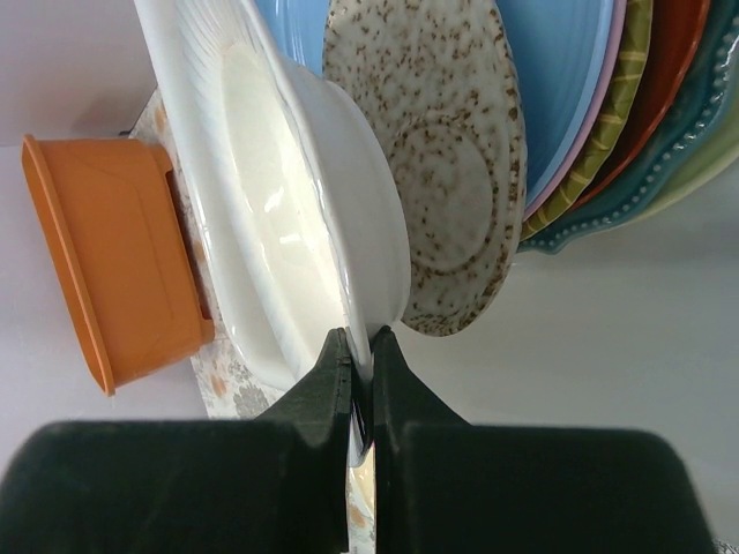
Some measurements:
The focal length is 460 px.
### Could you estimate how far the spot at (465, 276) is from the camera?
19 cm

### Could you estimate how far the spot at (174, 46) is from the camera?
26 cm

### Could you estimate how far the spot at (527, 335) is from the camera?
27 cm

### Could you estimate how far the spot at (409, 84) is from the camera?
19 cm

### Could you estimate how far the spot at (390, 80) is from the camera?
20 cm

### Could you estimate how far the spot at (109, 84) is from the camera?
64 cm

